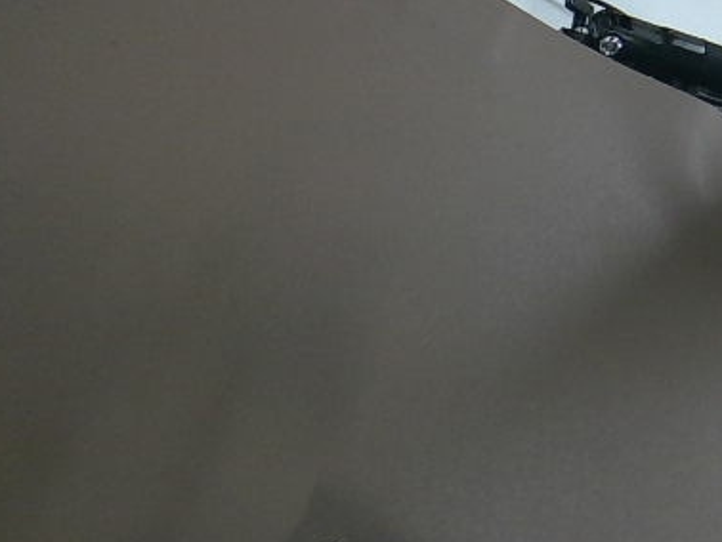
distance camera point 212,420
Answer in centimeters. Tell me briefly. It's about 25.4 centimeters away.
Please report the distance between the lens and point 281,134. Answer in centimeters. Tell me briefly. It's about 30.0 centimeters away.
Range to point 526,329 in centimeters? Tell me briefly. It's roughly 30.2 centimeters from the lens.
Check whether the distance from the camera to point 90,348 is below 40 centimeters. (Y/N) Y.
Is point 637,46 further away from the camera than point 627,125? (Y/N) Y.
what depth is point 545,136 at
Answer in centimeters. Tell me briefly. Estimated at 34.0 centimeters.
